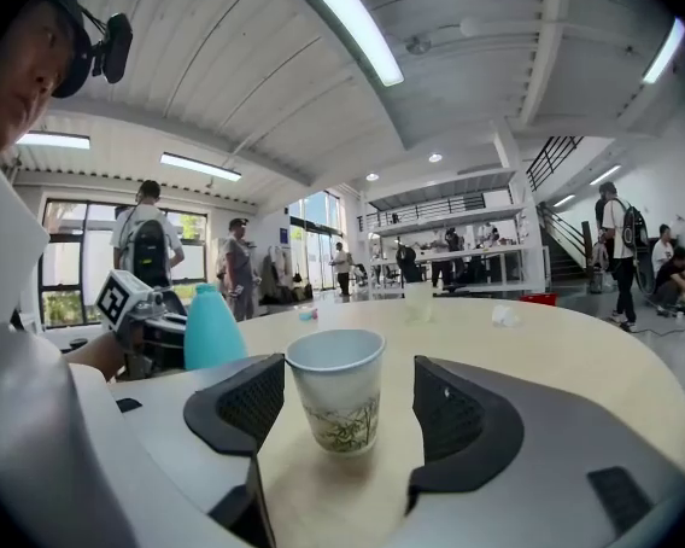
### Straight-line distance, the spot at pixel column 226, row 127 to the paper cup at column 335, row 389? Reply in plain English.
Just about 2.96 m.

### How far into the scene is the spot at pixel column 227, row 159, counting from the camera? Reply in plain English.
The depth is 2.14 m.

### How far back from the lens is the paper cup at column 335, row 389? Reply in plain English.
That's 0.09 m.

### Give me the range from the camera to the spot at pixel column 299, row 108. Reply in plain English.
1.68 m from the camera.

